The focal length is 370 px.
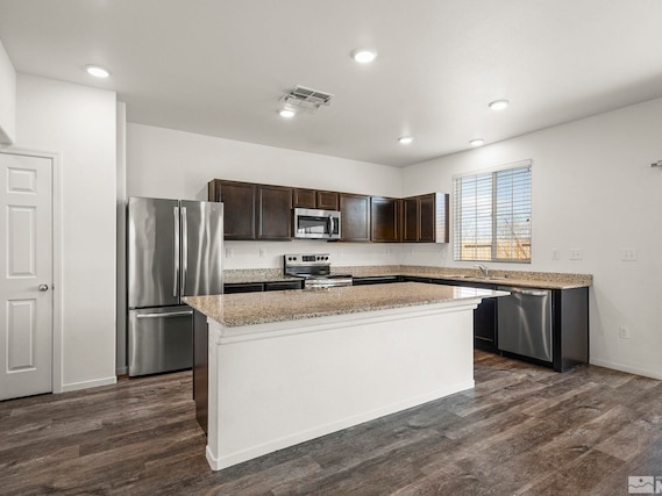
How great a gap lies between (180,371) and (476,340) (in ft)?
11.4

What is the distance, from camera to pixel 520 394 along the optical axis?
317cm

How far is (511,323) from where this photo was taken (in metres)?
4.21

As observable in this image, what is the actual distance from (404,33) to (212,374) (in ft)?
8.15

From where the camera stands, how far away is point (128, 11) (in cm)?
228

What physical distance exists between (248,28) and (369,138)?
2.64 m

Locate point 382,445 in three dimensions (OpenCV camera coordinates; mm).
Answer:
(318, 1234, 2334)

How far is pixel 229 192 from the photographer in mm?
4494

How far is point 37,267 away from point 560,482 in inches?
157

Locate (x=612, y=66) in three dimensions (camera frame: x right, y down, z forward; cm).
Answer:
(219, -141, 294)

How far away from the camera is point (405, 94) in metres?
3.50

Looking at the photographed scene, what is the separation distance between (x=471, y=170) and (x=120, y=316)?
15.6ft

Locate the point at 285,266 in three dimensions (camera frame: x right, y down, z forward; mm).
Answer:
(-643, 264, 5274)

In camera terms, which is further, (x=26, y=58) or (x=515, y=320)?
(x=515, y=320)

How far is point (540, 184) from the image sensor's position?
4.51m

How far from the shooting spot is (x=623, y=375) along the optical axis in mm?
3669

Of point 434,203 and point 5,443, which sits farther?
point 434,203

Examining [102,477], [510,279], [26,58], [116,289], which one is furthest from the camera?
[510,279]

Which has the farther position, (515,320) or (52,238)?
(515,320)

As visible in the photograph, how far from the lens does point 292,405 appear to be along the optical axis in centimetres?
232

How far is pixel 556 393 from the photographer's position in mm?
3215

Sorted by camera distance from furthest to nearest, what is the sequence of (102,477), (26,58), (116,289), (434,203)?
(434,203)
(116,289)
(26,58)
(102,477)

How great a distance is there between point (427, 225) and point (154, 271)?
382 centimetres
